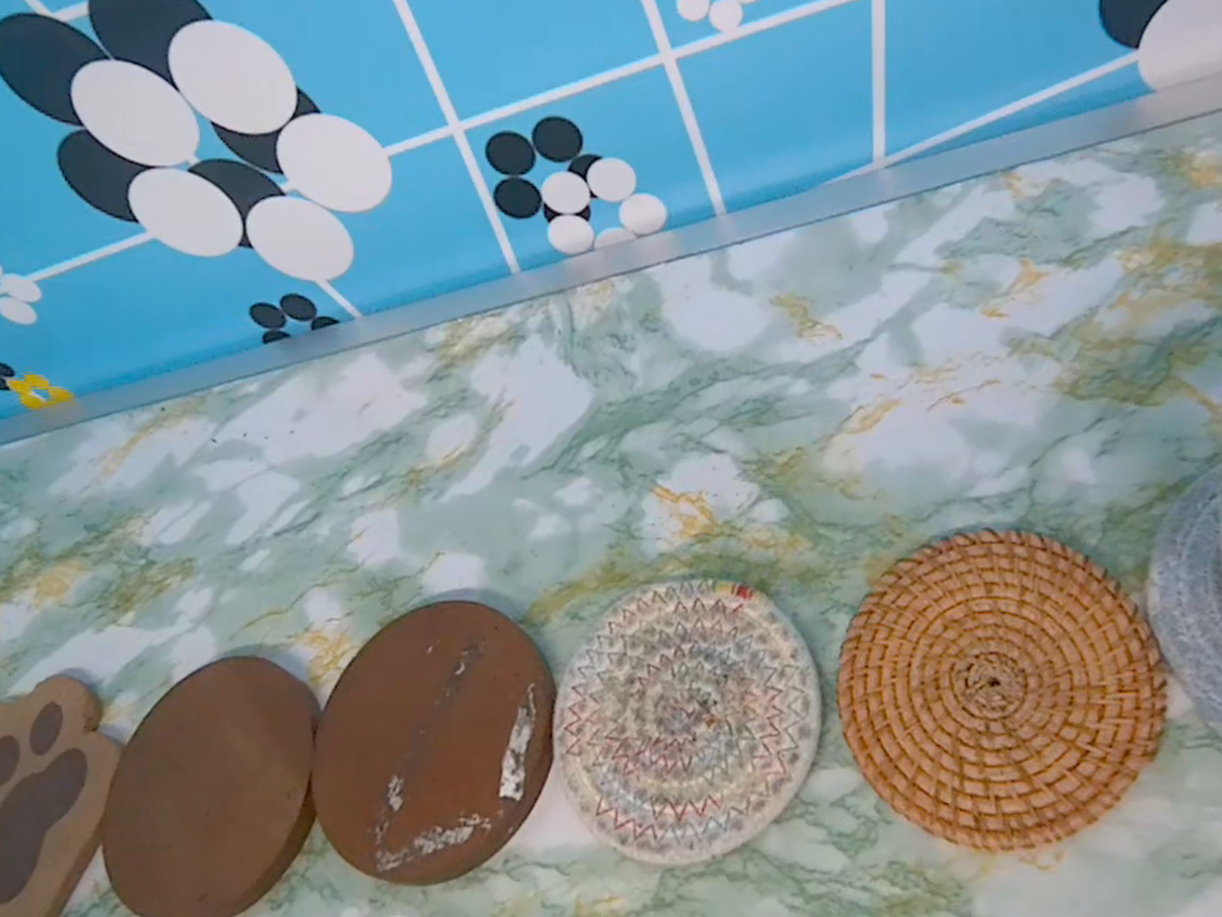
Set the gripper width for the whitish lacy disc at x=688, y=707: how wide is it?
(a) 10.2 centimetres
(b) 38.6 centimetres
(c) 19.9 centimetres
(a)
Which lies at a shorter distance from the camera: the whitish lacy disc at x=688, y=707 or the paw-shaped coaster at x=6, y=824?
(a) the whitish lacy disc
(b) the paw-shaped coaster
(a)
